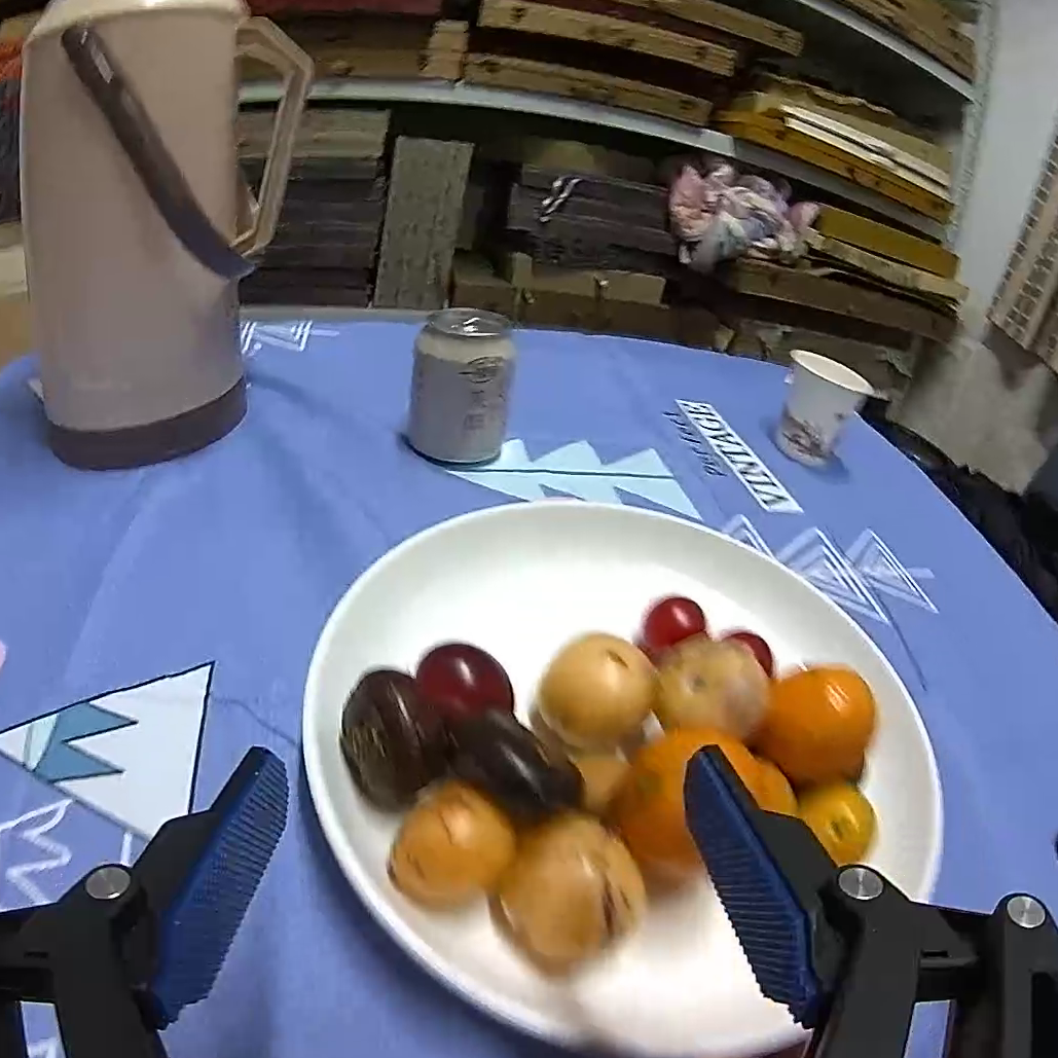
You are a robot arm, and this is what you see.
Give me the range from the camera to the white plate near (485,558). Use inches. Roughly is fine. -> Roughly 12 in
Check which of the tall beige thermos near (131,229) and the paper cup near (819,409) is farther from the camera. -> The paper cup
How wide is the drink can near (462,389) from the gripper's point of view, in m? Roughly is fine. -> Roughly 0.06 m
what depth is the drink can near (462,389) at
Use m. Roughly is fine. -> Roughly 0.37 m
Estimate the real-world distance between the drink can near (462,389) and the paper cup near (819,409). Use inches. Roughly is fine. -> Roughly 12 in
